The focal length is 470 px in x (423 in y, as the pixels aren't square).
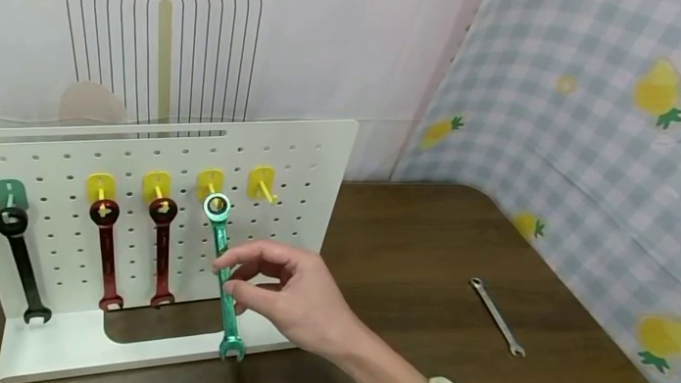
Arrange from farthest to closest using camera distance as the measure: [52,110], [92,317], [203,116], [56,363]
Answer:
[203,116], [52,110], [92,317], [56,363]

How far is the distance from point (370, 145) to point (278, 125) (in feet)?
1.35

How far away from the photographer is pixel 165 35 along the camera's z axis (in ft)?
1.82

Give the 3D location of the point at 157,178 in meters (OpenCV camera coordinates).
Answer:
(-0.170, -0.012, 0.416)

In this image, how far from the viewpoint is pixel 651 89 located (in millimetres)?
646

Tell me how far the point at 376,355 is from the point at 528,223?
0.51 metres

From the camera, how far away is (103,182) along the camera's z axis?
39.5cm

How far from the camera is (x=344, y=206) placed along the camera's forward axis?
29.66 inches

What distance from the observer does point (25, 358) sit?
16.99 inches

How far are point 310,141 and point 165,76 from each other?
0.27 metres

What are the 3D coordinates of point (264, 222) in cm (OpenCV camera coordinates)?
(-8.2, 3.8, 51.2)

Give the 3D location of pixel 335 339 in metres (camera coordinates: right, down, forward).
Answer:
(-0.006, 0.127, 0.384)

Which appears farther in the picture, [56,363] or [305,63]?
[305,63]

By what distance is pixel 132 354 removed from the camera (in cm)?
46.8

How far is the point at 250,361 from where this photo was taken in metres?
0.52

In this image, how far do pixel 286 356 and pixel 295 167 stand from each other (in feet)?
0.80

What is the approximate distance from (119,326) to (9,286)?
13.1 centimetres

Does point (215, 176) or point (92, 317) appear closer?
point (215, 176)

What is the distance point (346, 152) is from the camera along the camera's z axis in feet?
1.59

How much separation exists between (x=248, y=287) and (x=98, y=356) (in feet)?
0.68

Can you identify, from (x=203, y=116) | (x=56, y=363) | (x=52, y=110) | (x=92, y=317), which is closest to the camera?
(x=56, y=363)

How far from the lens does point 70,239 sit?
0.42 meters
